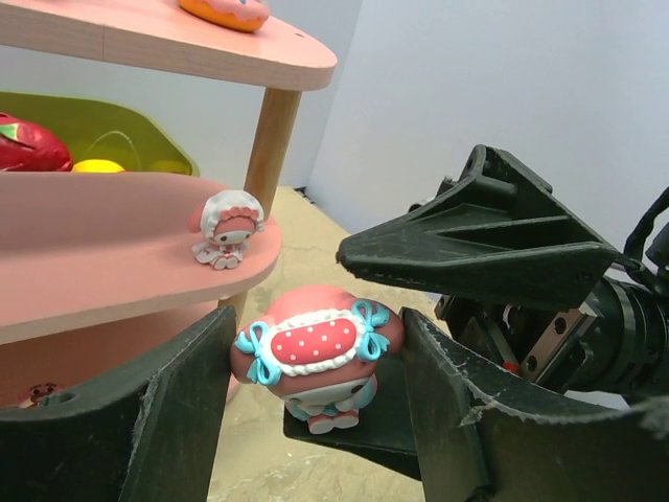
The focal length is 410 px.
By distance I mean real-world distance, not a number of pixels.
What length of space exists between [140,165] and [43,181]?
0.293 metres

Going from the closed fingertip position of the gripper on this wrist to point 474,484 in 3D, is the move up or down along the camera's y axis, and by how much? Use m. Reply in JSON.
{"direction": "down", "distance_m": 0.017}

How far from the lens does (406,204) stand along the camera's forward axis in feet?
2.681

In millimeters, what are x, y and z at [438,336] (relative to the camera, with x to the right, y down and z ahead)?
(28, 23, 117)

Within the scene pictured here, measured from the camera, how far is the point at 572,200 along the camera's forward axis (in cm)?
60.7

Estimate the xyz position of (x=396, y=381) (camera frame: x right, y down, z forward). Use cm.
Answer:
(2.5, 5.8, 18.5)

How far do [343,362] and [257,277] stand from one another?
22.6 cm

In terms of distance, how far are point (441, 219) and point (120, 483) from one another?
0.119 meters

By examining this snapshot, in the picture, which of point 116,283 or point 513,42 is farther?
point 513,42

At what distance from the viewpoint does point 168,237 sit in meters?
0.329

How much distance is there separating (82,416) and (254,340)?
0.061 metres

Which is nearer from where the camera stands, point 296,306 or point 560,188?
point 296,306

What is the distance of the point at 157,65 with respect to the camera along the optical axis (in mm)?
191

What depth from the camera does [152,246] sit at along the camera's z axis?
313 millimetres

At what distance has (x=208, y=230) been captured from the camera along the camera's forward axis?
28.7 centimetres

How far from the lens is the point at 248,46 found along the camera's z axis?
228mm

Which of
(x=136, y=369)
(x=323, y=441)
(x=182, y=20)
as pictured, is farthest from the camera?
(x=182, y=20)

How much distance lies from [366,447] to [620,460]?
0.128m

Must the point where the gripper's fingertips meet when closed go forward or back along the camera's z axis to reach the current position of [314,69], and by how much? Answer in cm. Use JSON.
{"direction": "forward", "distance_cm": 9.9}

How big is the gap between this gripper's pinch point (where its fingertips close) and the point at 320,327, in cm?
3.0

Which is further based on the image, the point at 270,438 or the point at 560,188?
the point at 560,188

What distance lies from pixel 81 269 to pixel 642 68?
66.5 centimetres

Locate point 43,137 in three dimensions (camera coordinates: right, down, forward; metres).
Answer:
(-0.364, -0.143, 0.492)

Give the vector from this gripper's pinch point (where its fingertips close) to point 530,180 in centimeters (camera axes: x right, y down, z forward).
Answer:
(8.3, -5.4, 1.2)

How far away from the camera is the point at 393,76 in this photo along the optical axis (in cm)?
78.7

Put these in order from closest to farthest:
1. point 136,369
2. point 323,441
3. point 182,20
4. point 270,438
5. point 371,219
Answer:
point 136,369, point 323,441, point 182,20, point 270,438, point 371,219

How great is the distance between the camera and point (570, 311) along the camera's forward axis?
143 mm
